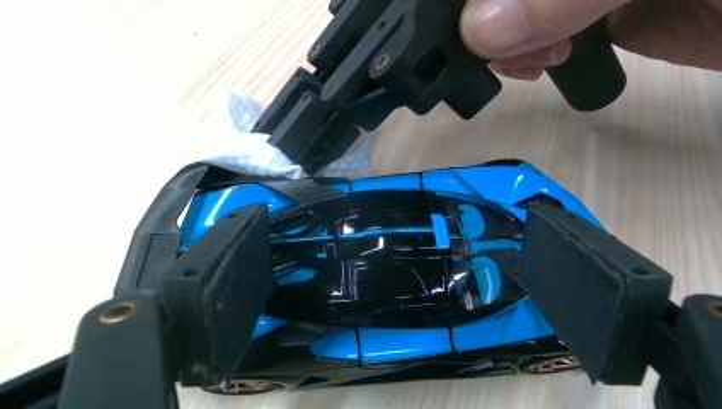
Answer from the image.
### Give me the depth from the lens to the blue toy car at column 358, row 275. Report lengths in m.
About 0.091 metres from the camera.

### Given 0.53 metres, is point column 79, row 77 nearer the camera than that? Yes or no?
yes

